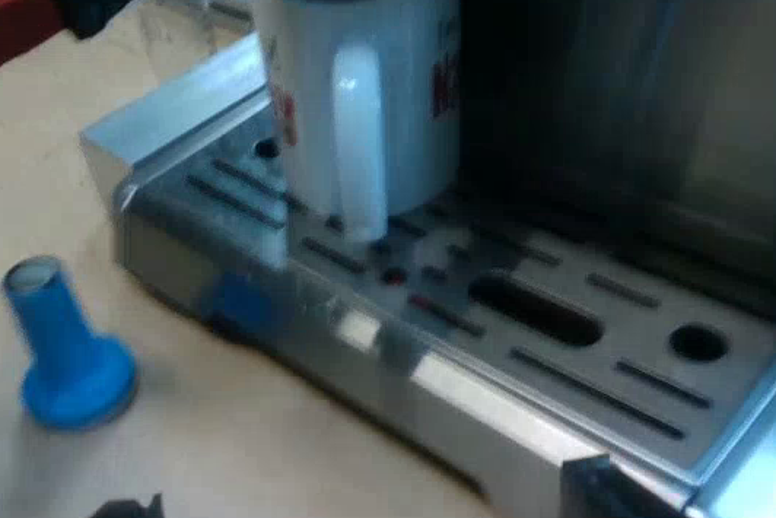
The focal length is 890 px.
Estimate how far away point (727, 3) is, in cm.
29.6
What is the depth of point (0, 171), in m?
0.56
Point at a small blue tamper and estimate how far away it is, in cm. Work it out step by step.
Pixel: (67, 359)
Opposite edges: (56, 257), (86, 426)
Size in the image = sqrt((86 - 56)^2 + (426 - 257)^2) = 172 px
Real size: about 7.5 cm
Depth = focal length * real size / size in the image = 890 * 7.5 / 172 = 38.8 cm
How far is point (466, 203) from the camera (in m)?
0.38
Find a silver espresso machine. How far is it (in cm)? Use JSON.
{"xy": [680, 126], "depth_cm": 33.5}
